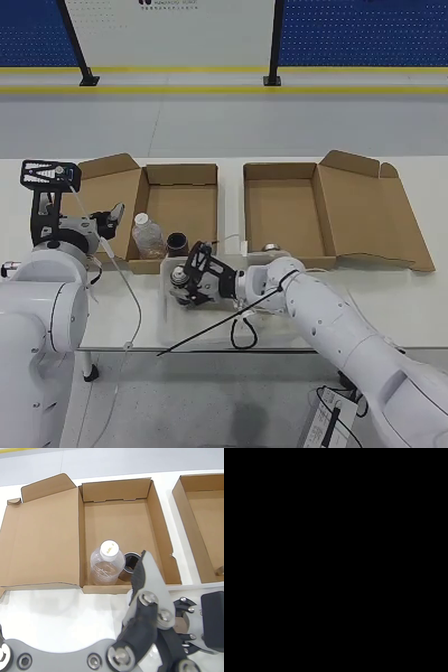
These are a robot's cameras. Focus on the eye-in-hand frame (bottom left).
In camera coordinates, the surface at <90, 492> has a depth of 19.9 in.
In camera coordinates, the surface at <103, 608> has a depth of 16.7 in.
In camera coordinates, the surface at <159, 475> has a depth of 23.9 in.
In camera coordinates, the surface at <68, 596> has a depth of 16.7 in.
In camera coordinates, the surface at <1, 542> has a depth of 17.4 in.
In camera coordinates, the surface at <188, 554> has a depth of 19.6 in.
